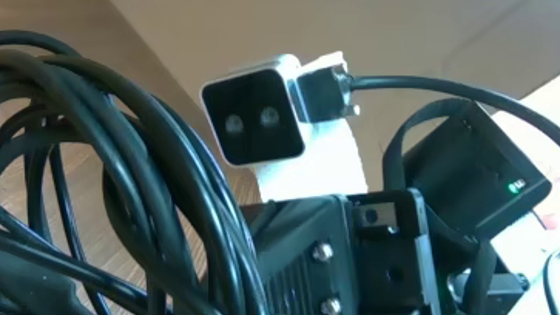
- Give me the depth of the spot at (74, 158).
- 53.7cm
- Give me the depth of the spot at (57, 93).
- 9.6cm
- Give me the depth of the spot at (482, 232).
- 26.9cm
- Give me the depth of the spot at (73, 33).
- 70.2cm
- Give me the depth of the spot at (19, 312).
- 12.0cm
- Give me the depth of the spot at (412, 277).
- 19.8cm
- From this vantage point, how far off is the spot at (326, 275)?
- 19.2cm
- Quick check: how far is the spot at (19, 312) from the spot at (482, 232)?
- 22.7cm
